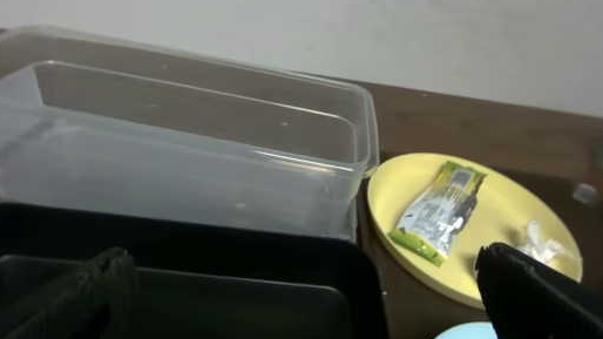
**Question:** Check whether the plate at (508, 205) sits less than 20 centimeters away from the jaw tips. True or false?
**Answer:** false

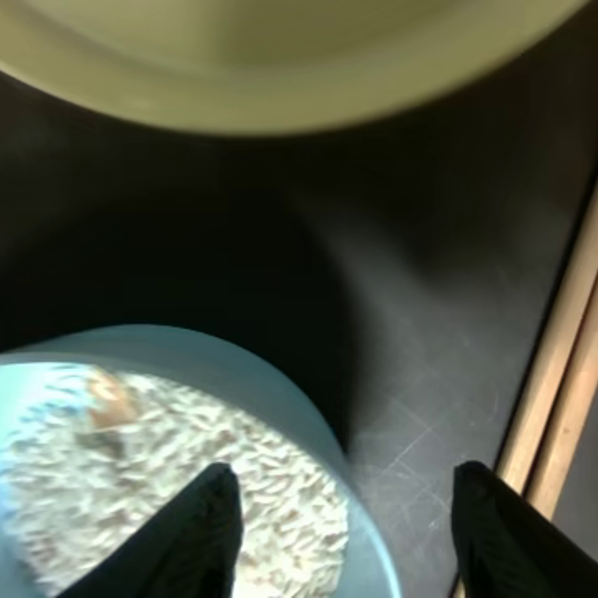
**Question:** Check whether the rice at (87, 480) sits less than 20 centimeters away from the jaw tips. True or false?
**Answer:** true

